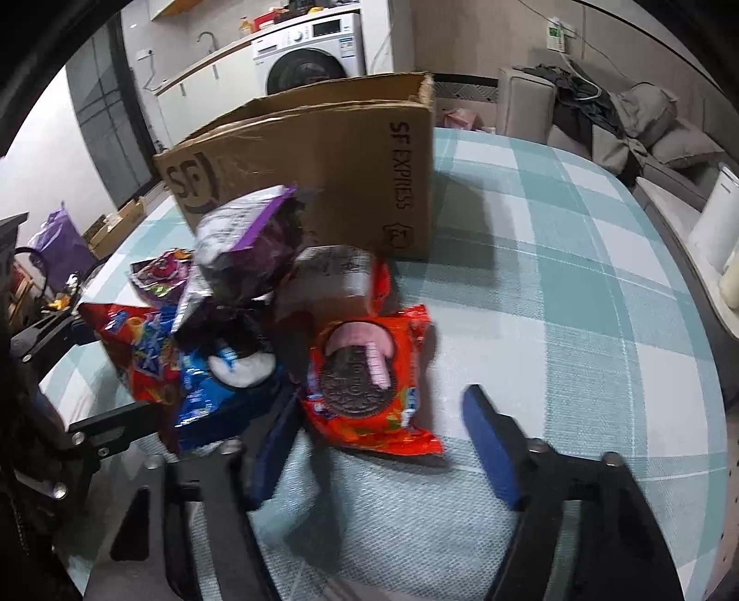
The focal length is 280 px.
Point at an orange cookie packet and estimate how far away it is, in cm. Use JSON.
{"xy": [363, 372], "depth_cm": 11.8}
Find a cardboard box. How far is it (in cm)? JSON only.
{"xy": [355, 140], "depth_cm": 12.9}
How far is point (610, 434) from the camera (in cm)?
11.1
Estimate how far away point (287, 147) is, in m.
0.137
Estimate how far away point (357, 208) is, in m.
0.168
